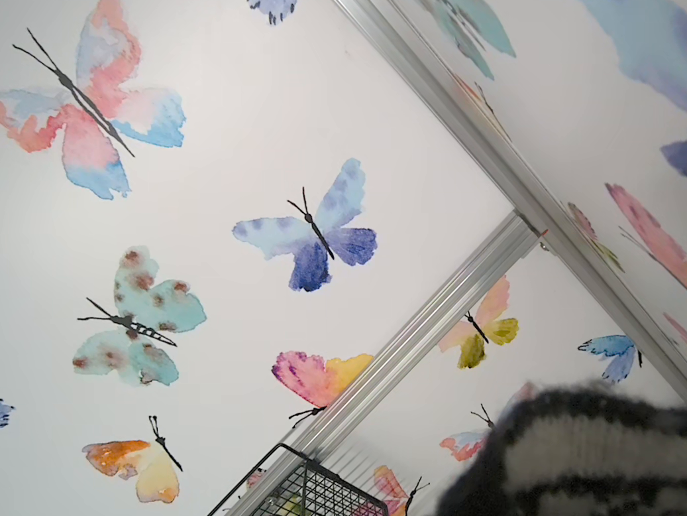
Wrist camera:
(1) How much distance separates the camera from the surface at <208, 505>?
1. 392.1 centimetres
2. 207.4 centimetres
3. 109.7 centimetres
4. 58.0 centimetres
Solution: 4. 58.0 centimetres
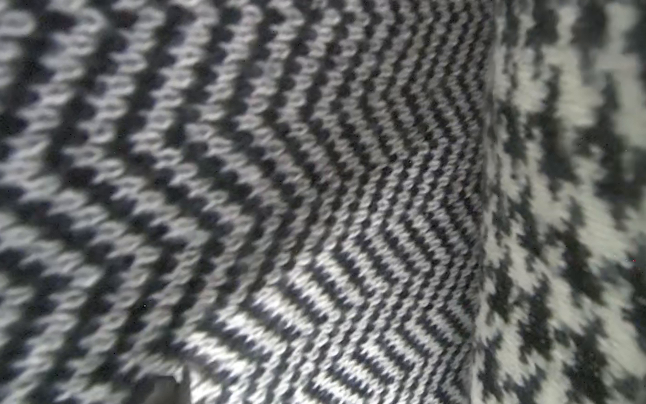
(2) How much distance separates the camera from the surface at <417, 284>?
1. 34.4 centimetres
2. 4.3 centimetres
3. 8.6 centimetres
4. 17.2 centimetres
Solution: 4. 17.2 centimetres
